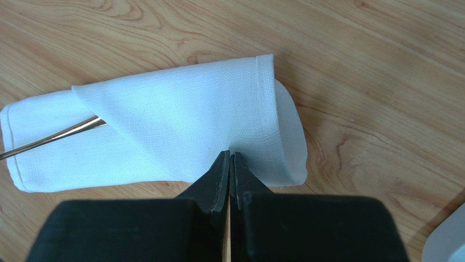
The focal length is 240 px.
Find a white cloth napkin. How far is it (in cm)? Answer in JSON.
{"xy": [184, 113], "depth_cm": 15.4}
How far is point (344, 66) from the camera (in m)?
0.14
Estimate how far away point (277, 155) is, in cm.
13.4
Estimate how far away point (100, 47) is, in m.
0.19
